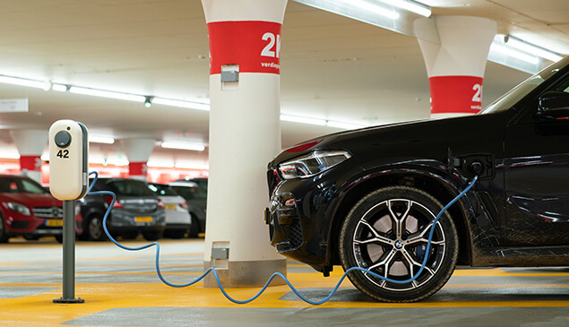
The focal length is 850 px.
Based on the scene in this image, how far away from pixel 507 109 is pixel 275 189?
1.71 meters

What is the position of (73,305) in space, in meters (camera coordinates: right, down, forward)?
(-1.46, 0.99, 5.91)

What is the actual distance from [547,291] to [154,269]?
5.07 metres

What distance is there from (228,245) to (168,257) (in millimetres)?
5321

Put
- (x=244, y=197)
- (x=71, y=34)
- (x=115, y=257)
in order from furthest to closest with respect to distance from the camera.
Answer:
1. (x=71, y=34)
2. (x=115, y=257)
3. (x=244, y=197)

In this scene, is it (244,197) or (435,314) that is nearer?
(435,314)

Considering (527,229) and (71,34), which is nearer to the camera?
(527,229)

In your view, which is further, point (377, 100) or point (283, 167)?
point (377, 100)

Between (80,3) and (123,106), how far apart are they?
13340 millimetres

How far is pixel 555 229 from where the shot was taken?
5512 millimetres

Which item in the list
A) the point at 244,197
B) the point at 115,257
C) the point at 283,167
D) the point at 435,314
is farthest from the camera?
the point at 115,257

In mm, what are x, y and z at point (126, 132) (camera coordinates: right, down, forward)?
(-6466, -1286, 35031)

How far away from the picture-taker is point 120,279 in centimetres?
839

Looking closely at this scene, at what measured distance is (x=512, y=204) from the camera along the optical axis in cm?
554

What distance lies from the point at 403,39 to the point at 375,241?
11.5 m

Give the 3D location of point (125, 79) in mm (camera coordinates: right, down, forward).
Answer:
(-4063, -2146, 21766)

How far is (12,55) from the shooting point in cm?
1847

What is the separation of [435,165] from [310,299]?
132cm

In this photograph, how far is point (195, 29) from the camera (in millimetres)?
15570

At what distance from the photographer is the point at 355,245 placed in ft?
18.6

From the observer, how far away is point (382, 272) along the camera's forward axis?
563 centimetres

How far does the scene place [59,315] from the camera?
536 centimetres

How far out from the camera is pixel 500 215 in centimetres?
555
